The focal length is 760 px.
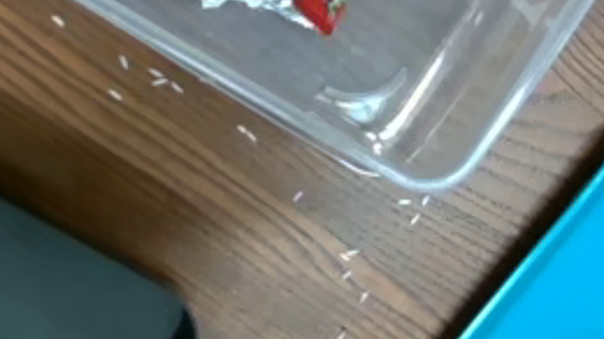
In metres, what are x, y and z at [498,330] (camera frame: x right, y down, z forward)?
(0.097, 0.080, 0.370)

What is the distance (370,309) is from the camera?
1.208 feet

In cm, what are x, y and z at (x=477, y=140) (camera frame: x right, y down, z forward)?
(5.9, -0.9, 25.9)

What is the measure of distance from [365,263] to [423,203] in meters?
0.040

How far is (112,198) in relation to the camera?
0.355 meters

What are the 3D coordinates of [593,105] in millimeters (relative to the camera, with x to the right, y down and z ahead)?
(138, -30, 366)

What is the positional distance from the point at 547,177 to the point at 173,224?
7.12 inches

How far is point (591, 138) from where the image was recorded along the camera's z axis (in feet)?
1.205

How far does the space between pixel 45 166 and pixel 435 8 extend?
195 millimetres

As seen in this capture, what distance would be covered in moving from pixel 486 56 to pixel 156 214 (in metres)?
0.170

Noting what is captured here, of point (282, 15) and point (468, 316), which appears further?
point (468, 316)

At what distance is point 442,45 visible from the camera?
1.165 ft

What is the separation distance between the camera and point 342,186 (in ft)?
1.186

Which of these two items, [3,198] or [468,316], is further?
[468,316]

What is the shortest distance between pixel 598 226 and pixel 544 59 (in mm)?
145

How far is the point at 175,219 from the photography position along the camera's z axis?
0.358 m

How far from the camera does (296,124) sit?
1.167 feet

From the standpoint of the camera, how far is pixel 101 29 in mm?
348

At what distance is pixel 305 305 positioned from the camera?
1.201ft
